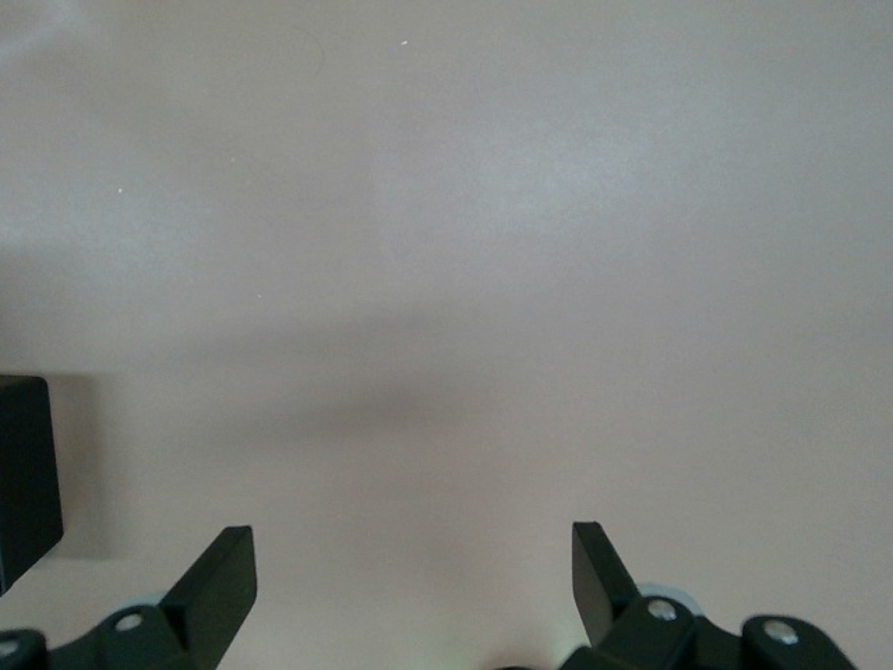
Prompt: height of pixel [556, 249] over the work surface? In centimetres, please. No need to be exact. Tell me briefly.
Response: Relative to the work surface, the height of pixel [556, 249] is 0 centimetres.

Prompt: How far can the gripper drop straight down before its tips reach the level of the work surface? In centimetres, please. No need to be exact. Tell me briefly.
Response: To bring its tips level with the work surface, the hand must descend 47 centimetres.

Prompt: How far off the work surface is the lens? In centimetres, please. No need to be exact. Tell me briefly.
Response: The camera is 62 centimetres above the work surface.

